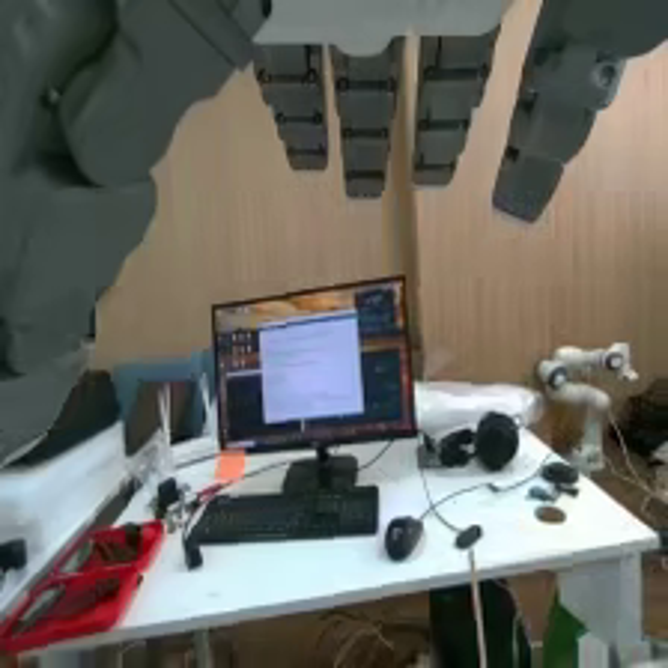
Distance of the surface at <150, 475> from the lens? Use a full sentence.
Seen from the camera, the surface at <150, 475> lies at a depth of 1.13m.
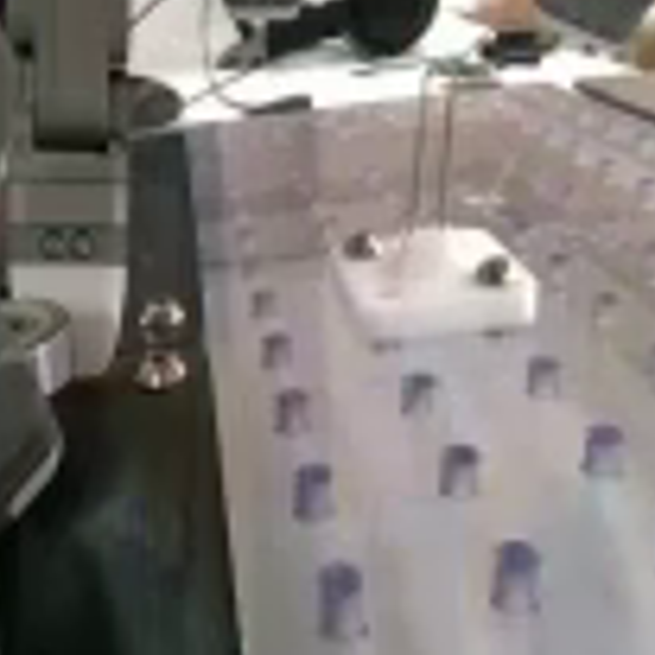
Distance of the surface at <270, 384> from the lens? Use a full sentence.
Seen from the camera, the surface at <270, 384> lies at a depth of 0.18m.
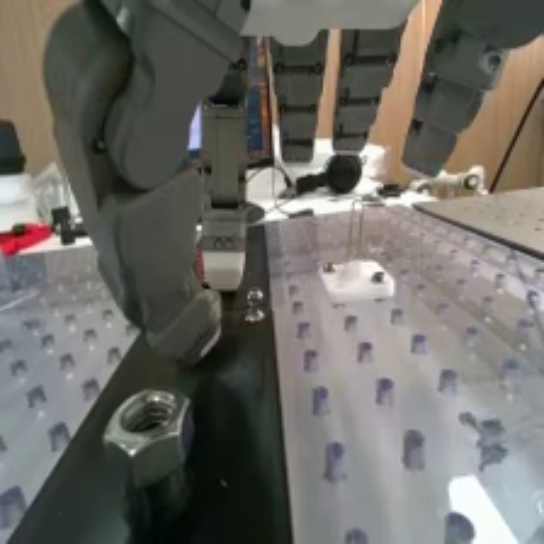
Distance of the metal hex nut near <166, 440> from the lens? Use a full sentence.
Seen from the camera, the metal hex nut near <166, 440> lies at a depth of 0.08m.
